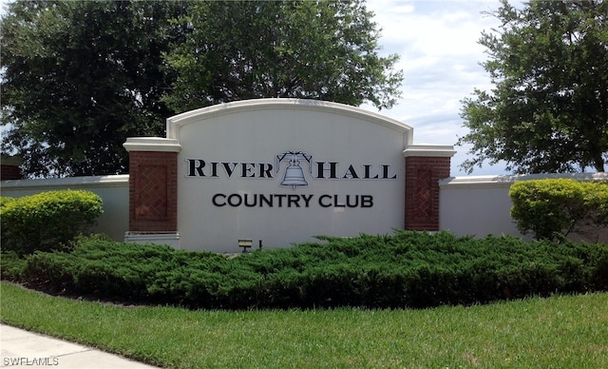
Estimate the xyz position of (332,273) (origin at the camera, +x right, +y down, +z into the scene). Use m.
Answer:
(0.37, 1.18, 7.44)

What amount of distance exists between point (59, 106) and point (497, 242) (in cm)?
1340

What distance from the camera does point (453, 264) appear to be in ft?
25.4

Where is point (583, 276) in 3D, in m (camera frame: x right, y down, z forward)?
(4.04, 1.32, 8.10)

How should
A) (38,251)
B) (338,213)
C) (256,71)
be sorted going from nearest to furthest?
1. (38,251)
2. (338,213)
3. (256,71)

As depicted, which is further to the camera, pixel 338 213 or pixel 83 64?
pixel 83 64

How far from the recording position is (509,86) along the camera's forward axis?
46.3 feet

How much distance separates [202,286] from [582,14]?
1123 centimetres

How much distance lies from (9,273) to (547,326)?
8899 mm

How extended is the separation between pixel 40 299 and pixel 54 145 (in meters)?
9.91

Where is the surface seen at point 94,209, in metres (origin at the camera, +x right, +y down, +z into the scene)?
(-4.23, 0.51, 11.33)

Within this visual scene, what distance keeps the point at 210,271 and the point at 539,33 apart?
10140 mm

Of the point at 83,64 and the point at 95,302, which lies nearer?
the point at 95,302

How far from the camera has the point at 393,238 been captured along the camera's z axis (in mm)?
8852

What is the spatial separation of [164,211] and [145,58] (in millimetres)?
8049

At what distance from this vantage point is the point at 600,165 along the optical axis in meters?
14.3

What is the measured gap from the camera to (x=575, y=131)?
1358cm

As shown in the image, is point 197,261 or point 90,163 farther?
point 90,163

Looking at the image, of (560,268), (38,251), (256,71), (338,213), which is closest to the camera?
(560,268)

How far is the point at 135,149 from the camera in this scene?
11344 millimetres

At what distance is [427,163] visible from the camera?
12367mm

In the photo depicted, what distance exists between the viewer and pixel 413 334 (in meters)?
6.16

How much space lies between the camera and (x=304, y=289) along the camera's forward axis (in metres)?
7.45
